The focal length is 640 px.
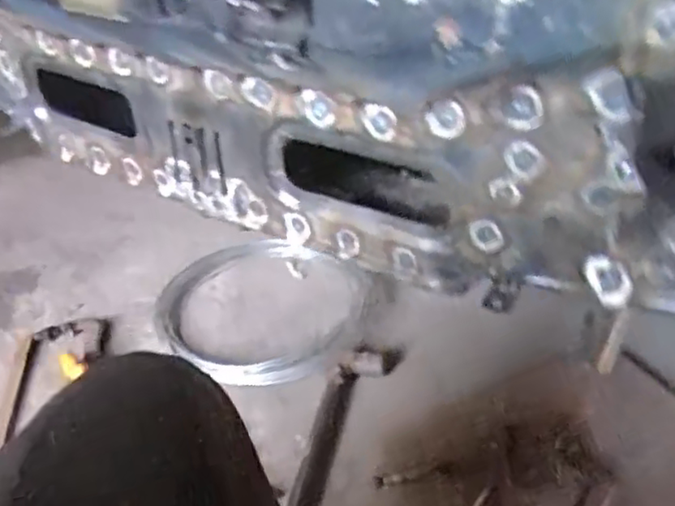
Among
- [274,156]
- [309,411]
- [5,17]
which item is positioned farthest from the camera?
[309,411]

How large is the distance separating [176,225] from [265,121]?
2.478 feet

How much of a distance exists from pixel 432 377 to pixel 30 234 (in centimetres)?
89.0

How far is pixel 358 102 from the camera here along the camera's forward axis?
604 mm

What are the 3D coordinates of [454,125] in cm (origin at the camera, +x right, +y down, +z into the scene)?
(10.4, -11.3, 57.0)

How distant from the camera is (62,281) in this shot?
120.0cm

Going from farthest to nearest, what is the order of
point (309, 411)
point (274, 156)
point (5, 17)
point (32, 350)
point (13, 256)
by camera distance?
point (13, 256) > point (32, 350) > point (309, 411) > point (5, 17) > point (274, 156)

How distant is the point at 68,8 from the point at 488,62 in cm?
40.9

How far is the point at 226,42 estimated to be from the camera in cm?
54.3

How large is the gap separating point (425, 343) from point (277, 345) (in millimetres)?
273

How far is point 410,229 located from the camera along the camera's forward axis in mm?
652

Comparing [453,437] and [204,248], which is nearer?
[453,437]

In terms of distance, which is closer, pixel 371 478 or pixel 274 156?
pixel 274 156

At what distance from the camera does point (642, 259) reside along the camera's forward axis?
53.3cm

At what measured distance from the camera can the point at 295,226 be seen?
0.739m

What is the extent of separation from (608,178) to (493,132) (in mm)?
102

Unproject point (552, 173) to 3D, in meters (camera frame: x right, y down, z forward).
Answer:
(0.181, -0.067, 0.541)

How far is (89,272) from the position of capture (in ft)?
3.994

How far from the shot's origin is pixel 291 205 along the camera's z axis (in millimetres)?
723

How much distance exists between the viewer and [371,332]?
3.661 ft

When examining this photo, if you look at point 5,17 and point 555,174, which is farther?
point 5,17

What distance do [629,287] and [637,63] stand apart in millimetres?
219

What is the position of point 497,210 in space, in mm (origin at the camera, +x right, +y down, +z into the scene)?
(147, -39, 590)
